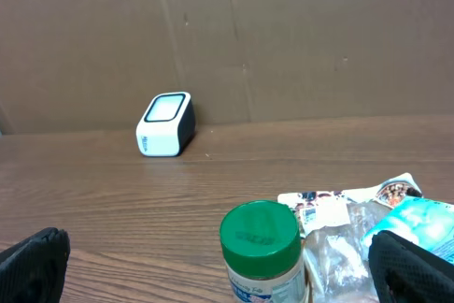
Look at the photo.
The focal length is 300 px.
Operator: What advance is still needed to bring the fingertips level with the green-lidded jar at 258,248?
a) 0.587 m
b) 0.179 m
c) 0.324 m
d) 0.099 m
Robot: d
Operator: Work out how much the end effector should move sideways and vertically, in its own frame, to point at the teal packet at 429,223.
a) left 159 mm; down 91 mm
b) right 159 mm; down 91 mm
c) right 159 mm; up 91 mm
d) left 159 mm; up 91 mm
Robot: b
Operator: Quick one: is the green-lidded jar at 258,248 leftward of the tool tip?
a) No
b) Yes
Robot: a
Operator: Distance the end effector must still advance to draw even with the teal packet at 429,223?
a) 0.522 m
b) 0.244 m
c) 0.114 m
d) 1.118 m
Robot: c
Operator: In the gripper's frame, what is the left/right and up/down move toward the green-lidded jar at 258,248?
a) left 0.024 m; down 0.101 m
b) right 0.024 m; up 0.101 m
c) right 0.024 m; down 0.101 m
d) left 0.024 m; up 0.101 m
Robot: c
